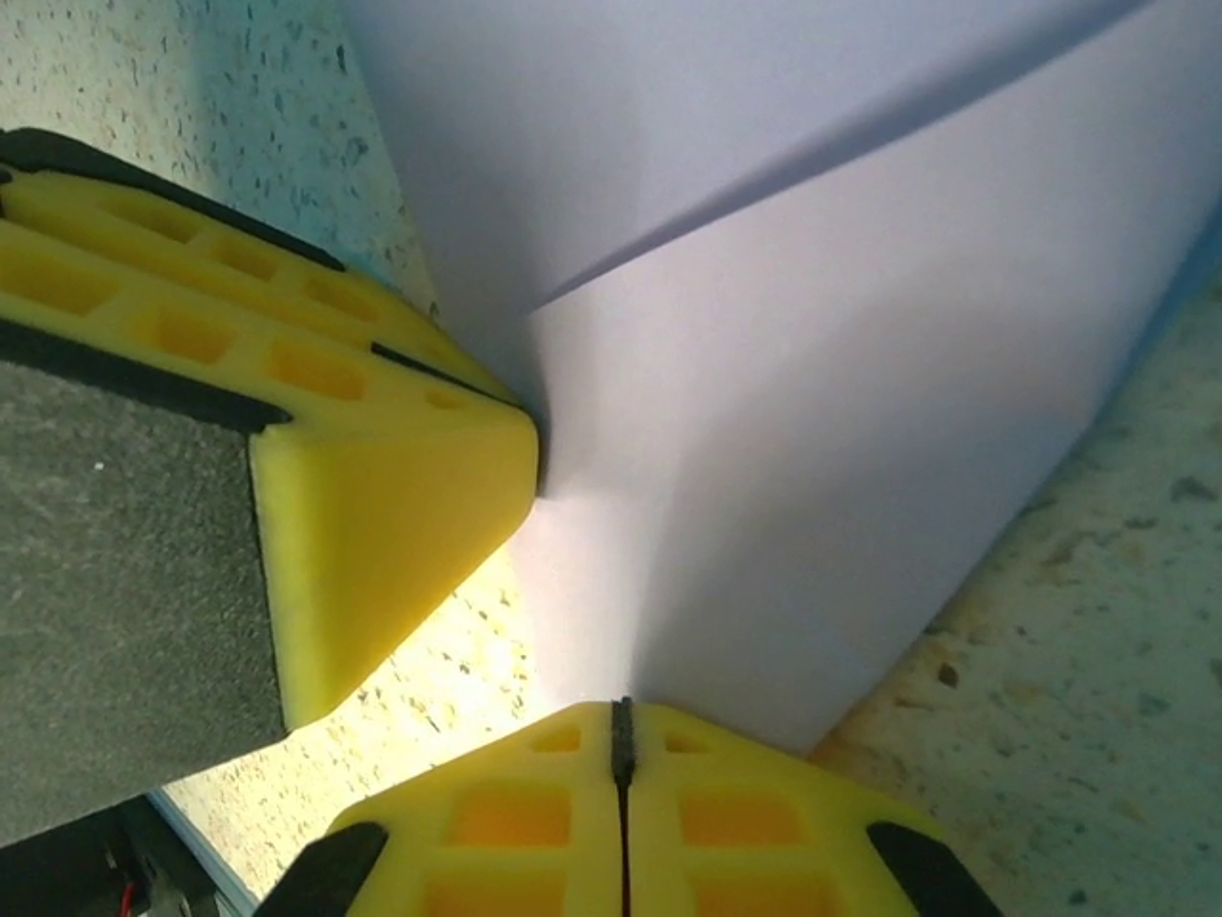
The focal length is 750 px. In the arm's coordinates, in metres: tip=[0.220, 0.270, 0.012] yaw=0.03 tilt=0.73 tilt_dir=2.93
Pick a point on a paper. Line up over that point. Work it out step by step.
Paper: pixel (812, 400)
Where the gripper would land: (652, 723)
Offset right in the picture ≈ 0.020 m
Offset up in the picture ≈ 0.045 m
Picture right, in the arm's axes = (cos(yaw), sin(yaw)) = (cos(0.03), sin(0.03)) = (1.000, 0.030)
Picture up, in the arm's axes = (-sin(yaw), cos(yaw)) = (-0.030, 1.000)
Move = offset right · picture right + offset up · picture up = 0.020 · (1.000, 0.030) + 0.045 · (-0.030, 1.000) = (0.019, 0.046) m
Goal = tip + move = (0.220, 0.270) + (0.019, 0.046) = (0.239, 0.316) m
Distance to move = √(0.019² + 0.046²) = 0.050 m
Lined up already (within 0.02 m)? 0.050 ≥ 0.02, so no
